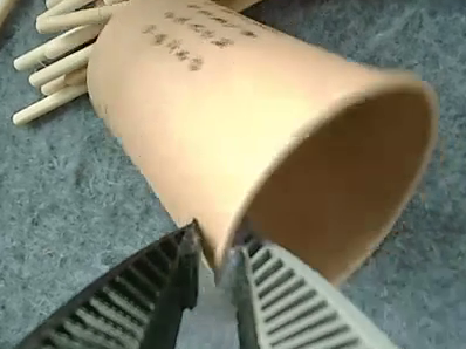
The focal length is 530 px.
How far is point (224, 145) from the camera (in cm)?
11.9
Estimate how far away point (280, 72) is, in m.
0.122
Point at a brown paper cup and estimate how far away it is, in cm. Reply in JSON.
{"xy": [251, 121], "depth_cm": 11.6}
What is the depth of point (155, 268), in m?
0.114
